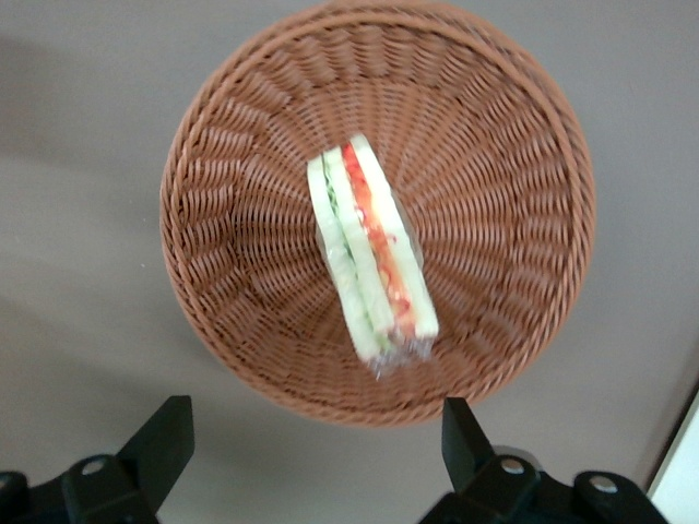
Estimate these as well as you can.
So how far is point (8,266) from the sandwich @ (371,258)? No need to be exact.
319 millimetres.
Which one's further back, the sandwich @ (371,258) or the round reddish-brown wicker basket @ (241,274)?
The round reddish-brown wicker basket.
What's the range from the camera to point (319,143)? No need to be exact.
309 millimetres.
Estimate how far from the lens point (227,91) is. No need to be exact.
265 millimetres.
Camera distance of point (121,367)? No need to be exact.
376 millimetres.
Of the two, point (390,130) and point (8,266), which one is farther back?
Point (8,266).
